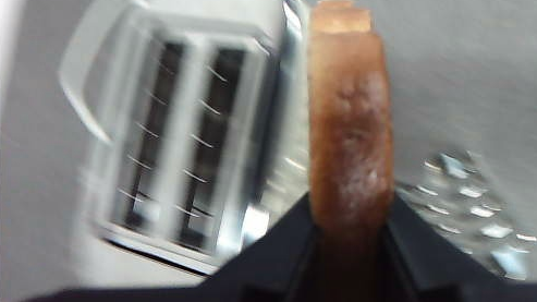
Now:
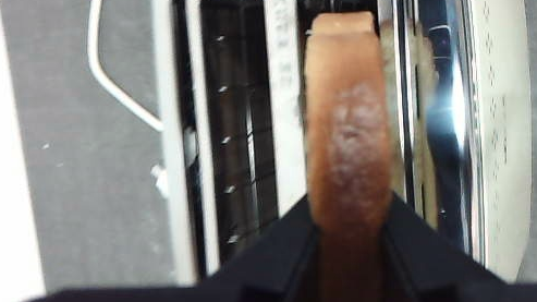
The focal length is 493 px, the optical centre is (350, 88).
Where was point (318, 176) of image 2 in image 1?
moved
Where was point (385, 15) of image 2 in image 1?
[251, 67]
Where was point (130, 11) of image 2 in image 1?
[112, 46]
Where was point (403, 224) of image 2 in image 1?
on the gripper
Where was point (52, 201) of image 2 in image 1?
out of view
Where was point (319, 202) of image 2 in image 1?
on the gripper
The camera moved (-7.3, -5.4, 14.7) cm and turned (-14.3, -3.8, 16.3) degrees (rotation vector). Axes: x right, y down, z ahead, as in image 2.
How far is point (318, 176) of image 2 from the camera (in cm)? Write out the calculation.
Same point in image 1: it moved, so can't triangulate
Estimated depth ≈ 9.6 cm
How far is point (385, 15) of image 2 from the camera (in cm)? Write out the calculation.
Same point in image 1: (251, 67)
Lens distortion: small
With the camera's turn undone = (251, 67) rotated by (14.3, 3.8, -16.3) degrees = (262, -32)
Parallax in x = 262 − 385 = -123 px
Pixels from centre = 262 − 350 = -88 px
Depth = (focal length × move right − pixels from centre × move ahead) ÷ parallax = (493 × (-7.3) − (-88) × 14.7) ÷ (-123) = (-3598.9 − (-1293.6)) ÷ (-123) = -2305.3 ÷ (-123) = 18.7 cm
